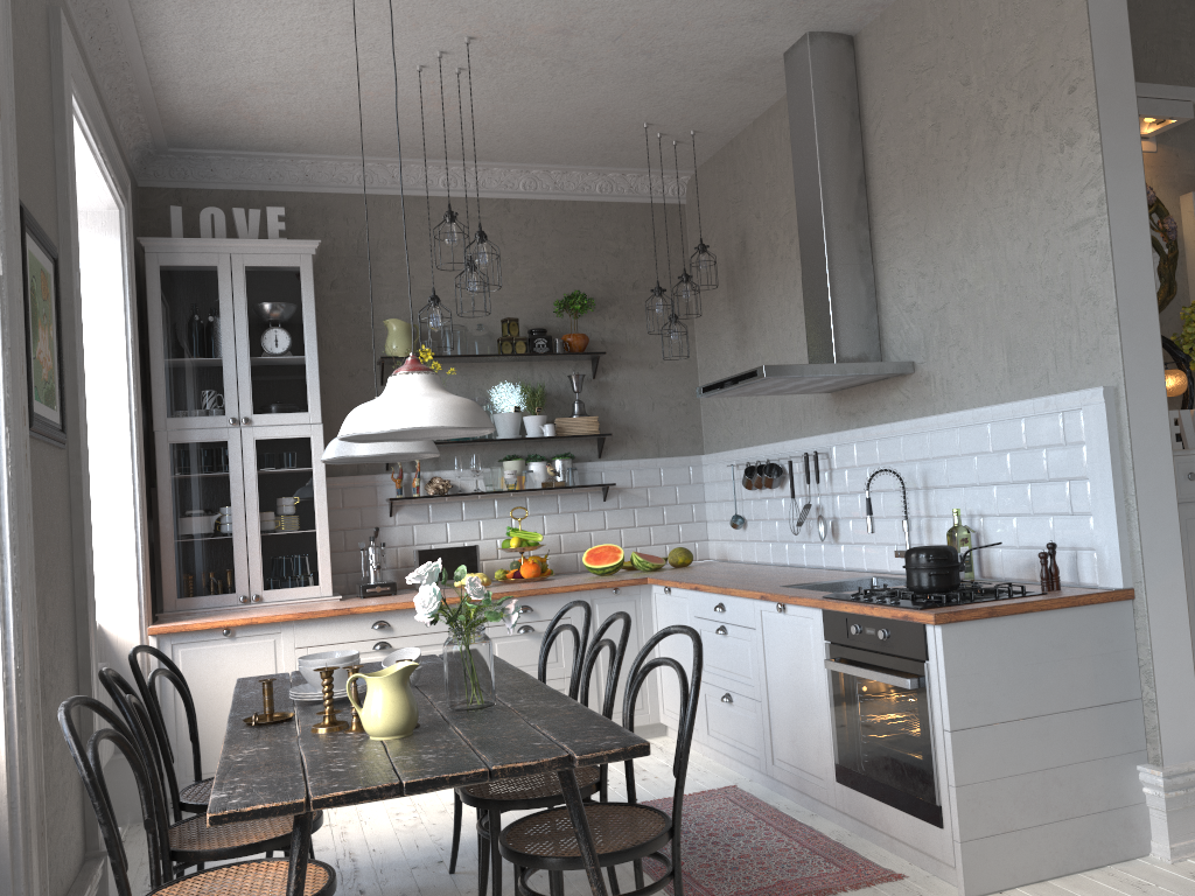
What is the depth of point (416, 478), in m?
5.823
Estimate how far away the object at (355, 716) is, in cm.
261.4
